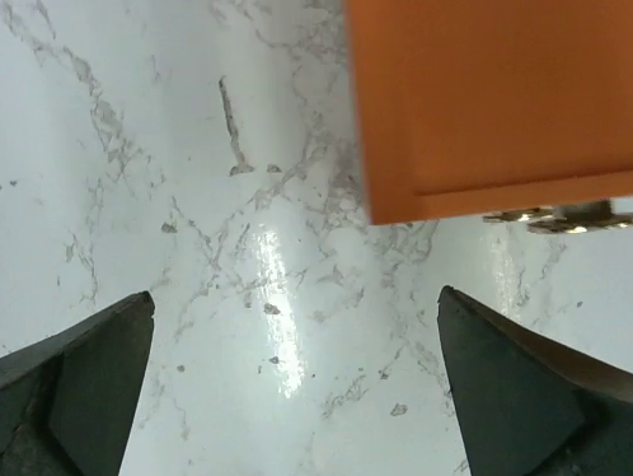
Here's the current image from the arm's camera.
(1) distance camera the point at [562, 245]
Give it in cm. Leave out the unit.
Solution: 30.6
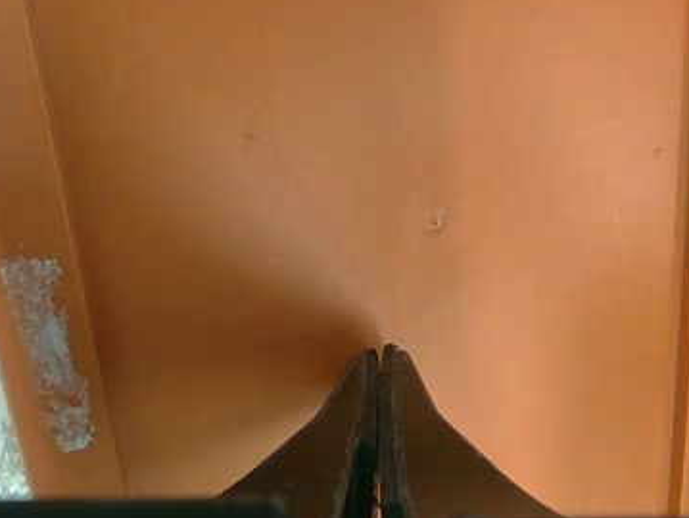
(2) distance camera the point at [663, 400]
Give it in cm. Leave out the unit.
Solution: 18.6
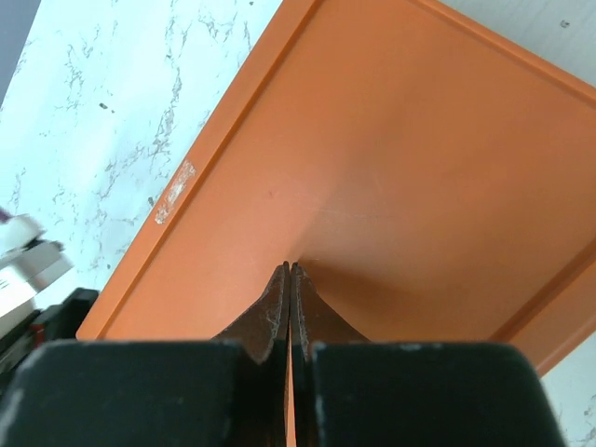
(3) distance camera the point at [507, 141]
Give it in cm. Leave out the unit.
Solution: 12.4
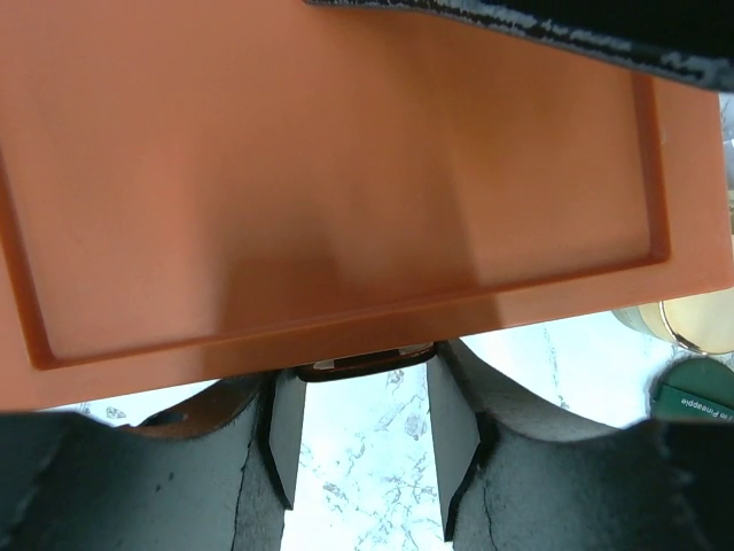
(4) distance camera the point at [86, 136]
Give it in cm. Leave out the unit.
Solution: 9.2
